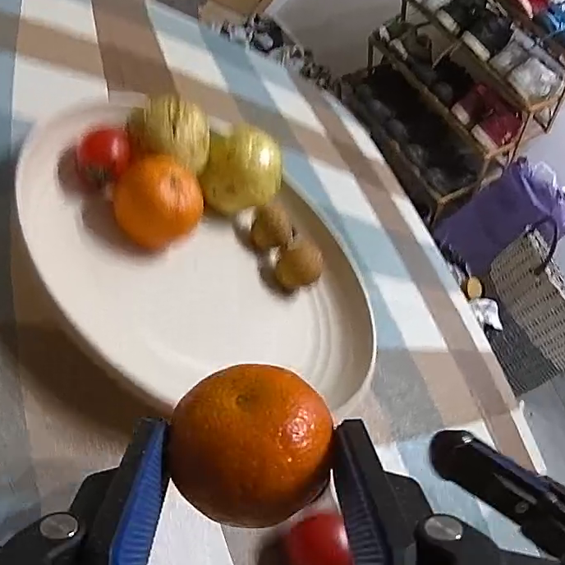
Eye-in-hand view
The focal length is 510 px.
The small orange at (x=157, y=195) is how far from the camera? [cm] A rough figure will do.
21
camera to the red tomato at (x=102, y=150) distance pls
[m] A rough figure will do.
0.22
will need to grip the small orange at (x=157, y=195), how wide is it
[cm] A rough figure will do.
4
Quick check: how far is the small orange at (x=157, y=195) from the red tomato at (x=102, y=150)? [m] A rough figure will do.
0.04
